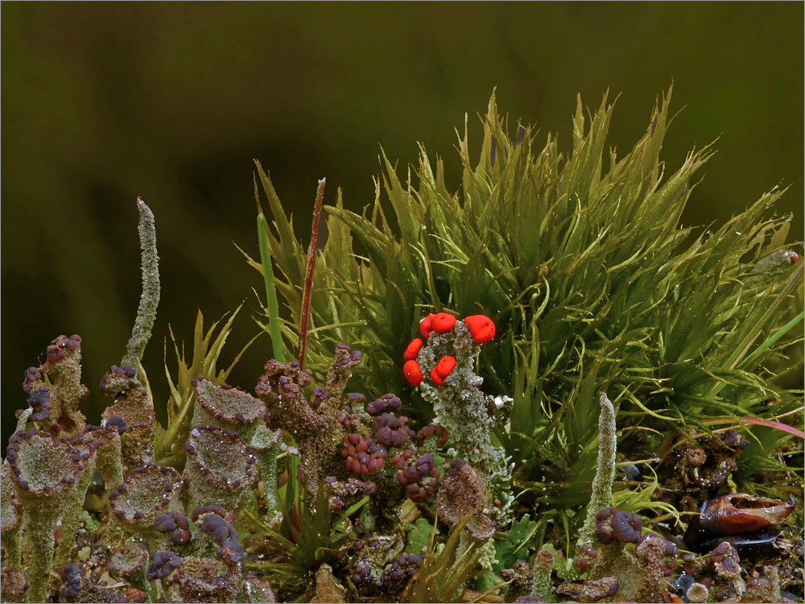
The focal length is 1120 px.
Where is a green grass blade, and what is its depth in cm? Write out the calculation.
Position in the image: (270, 287)
Edge pixels: (260, 214), (279, 361)
Span in the image = √((279 − 260)² + (361 − 214)²) = 148 px
Real span ≈ 1.2 cm
Distance from the camera = focal length × real span / span in the image = 1120 × 1.2 / 148 = 9.1 cm
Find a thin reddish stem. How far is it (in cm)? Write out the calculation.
Position in the image: (309, 275)
Edge pixels: (299, 368), (320, 179)
Span in the image = √((320 − 299)² + (368 − 179)²) = 190 px
Real span ≈ 1.4 cm
Distance from the camera = focal length × real span / span in the image = 1120 × 1.4 / 190 = 8.3 cm
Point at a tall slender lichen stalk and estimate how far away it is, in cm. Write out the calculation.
Position in the image: (146, 294)
Edge pixels: (142, 199), (148, 397)
Span in the image = √((148 − 142)² + (397 − 199)²) = 198 px
Real span ≈ 1.5 cm
Distance from the camera = focal length × real span / span in the image = 1120 × 1.5 / 198 = 8.5 cm
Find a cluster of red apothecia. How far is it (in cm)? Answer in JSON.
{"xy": [446, 361], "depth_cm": 7.9}
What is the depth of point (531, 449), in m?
0.092
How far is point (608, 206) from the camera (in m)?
0.100
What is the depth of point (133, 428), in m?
0.084
